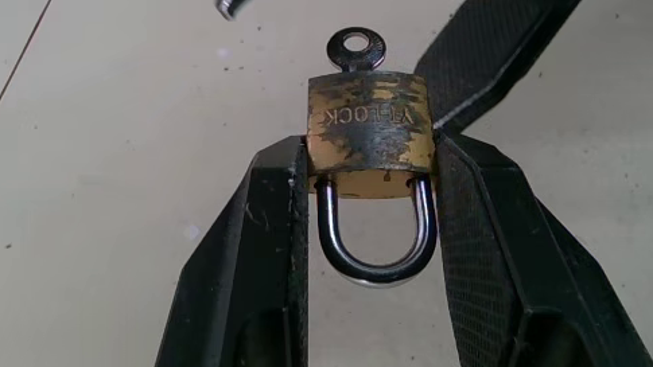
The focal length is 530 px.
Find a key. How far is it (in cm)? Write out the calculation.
Pixel: (357, 50)
Edge pixels: (326, 49), (385, 49)
Apparent span = 385 - 326 = 59 px
Physical span ≈ 1.2 cm
Distance = focal length * physical span / apparent span = 530 * 1.2 / 59 = 10.8 cm
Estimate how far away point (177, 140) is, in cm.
20.9
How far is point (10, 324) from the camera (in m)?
0.167
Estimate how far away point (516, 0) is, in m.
0.130
